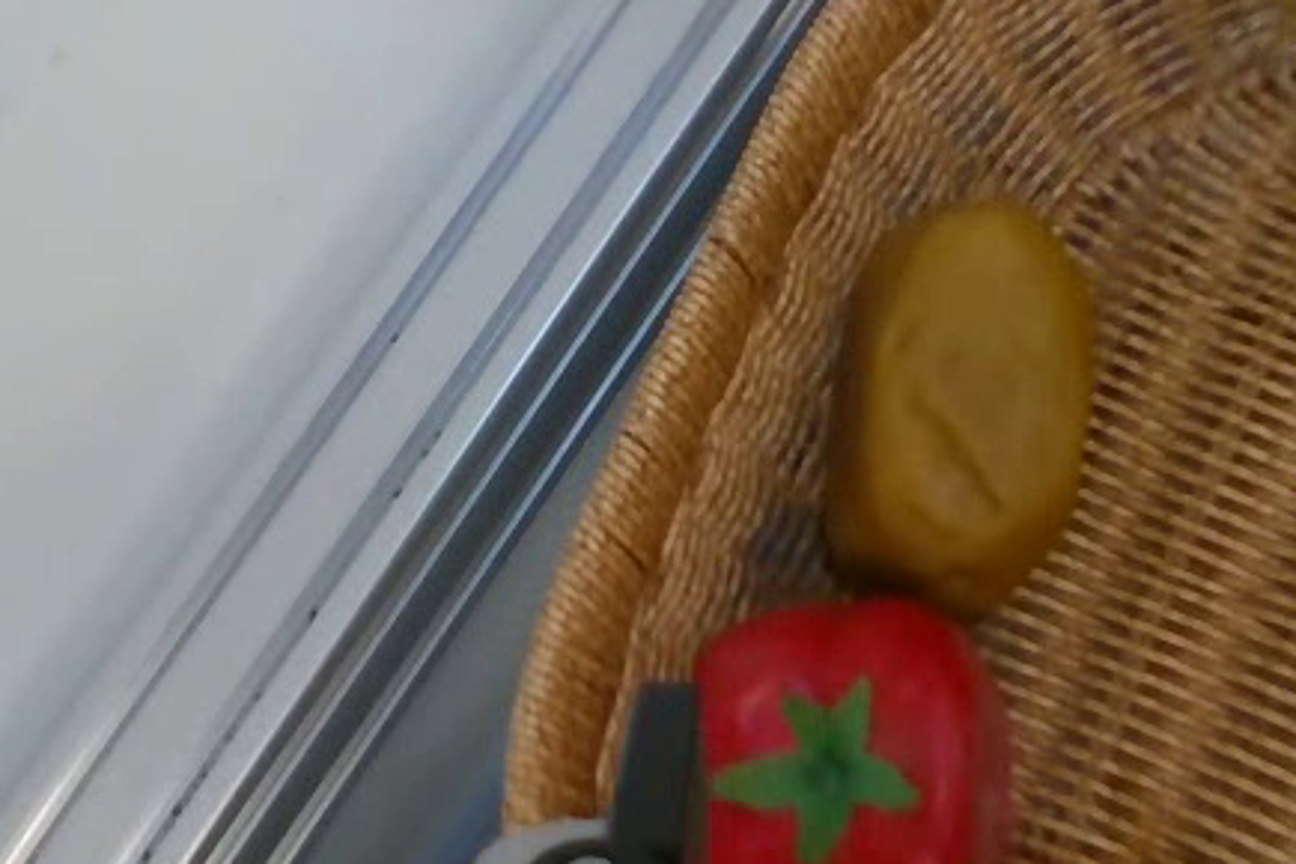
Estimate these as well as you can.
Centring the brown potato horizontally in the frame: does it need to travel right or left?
Left.
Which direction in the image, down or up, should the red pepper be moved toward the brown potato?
Up.
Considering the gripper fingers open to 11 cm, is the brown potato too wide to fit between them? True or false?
False.
